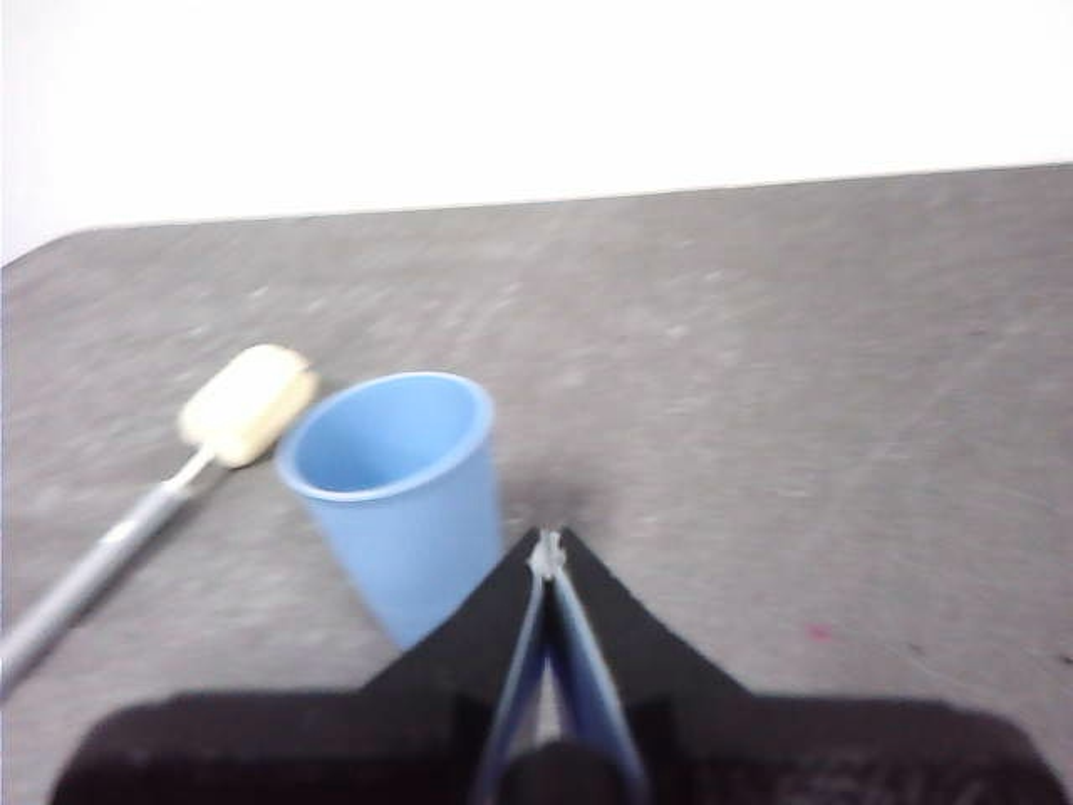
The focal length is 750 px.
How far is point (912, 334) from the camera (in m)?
0.48
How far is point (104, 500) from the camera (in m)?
0.47
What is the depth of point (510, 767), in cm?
7.8
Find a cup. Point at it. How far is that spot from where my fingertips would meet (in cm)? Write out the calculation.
Where the fingertips would meet: at (549, 546), depth ≈ 13.4 cm
Cup: at (386, 462), depth ≈ 34.6 cm
Forward = object depth − fingertip depth = 34.6 − 13.4 = 21.2 cm
Right of the fingertips ≈ -7.5 cm
Down from the fingertips ≈ 0.2 cm
Total distance = √(forward² + right² + down²) = √(21.2² + (-7.5)² + 0.2²) = 22.5 cm
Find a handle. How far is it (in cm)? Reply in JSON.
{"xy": [54, 612], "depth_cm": 37.3}
